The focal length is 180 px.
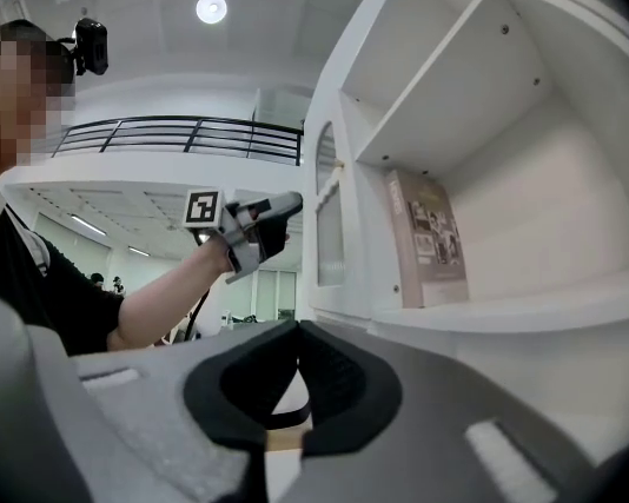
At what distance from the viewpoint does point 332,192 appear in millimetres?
473

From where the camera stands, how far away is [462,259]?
0.347m

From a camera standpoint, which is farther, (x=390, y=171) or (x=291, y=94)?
(x=291, y=94)

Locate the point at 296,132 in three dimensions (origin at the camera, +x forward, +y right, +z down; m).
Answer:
(2.395, -0.259, -1.844)

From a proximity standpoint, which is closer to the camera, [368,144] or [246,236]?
[246,236]

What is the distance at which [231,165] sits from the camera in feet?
5.823

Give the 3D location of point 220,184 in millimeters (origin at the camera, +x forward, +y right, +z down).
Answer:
(1694, -1018, -723)

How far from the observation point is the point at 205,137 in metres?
1.914

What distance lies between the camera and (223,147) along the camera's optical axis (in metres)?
1.977

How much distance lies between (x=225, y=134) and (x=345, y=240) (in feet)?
8.931

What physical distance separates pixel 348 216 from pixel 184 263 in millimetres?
316

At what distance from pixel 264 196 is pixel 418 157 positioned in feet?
5.837

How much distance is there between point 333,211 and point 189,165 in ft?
6.841

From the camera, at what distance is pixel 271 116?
3003 millimetres

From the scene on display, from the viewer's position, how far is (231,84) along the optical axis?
2.347 m

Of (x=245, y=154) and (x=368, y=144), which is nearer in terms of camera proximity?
(x=368, y=144)

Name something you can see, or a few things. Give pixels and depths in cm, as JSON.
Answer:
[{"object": "door", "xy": [329, 216], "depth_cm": 51.0}, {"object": "book", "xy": [426, 242], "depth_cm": 31.7}]

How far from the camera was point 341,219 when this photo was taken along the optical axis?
0.436 meters
